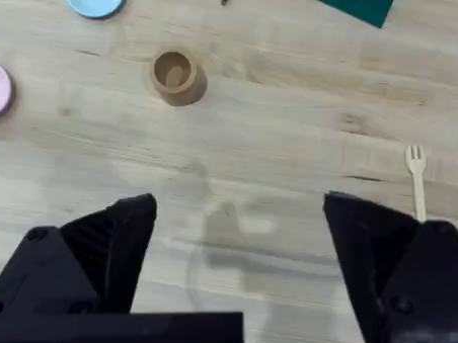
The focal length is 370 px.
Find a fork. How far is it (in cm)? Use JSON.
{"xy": [413, 152], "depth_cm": 49.7}
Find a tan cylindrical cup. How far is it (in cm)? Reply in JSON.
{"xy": [177, 75], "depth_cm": 46.8}
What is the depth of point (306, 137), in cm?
49.5
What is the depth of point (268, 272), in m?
0.478
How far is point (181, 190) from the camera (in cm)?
48.2
